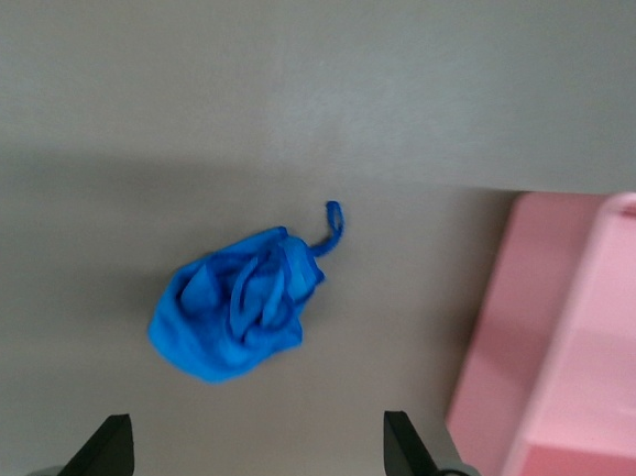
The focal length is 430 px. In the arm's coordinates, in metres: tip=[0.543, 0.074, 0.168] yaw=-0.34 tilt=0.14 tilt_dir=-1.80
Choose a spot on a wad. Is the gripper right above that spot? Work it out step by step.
Wad: at (234, 308)
Going straight down, the gripper lands at: (265, 304)
Offset right in the picture ≈ -0.021 m
Offset up in the picture ≈ -0.002 m
Picture right, in the arm's axes = (cos(yaw), sin(yaw)) = (cos(-0.34), sin(-0.34)) = (0.943, -0.333)
Picture up, in the arm's axes = (-sin(yaw), cos(yaw)) = (0.333, 0.943)
Move = offset right · picture right + offset up · picture up = -0.021 · (0.943, -0.333) + (-0.002) · (0.333, 0.943) = (-0.020, 0.005) m
Target = tip + move = (0.543, 0.074) + (-0.020, 0.005) = (0.523, 0.079) m
Distance to move = √((-0.020)² + 0.005²) = 0.021 m
Lined up (within 0.02 m)? 0.021 ≥ 0.02, so no
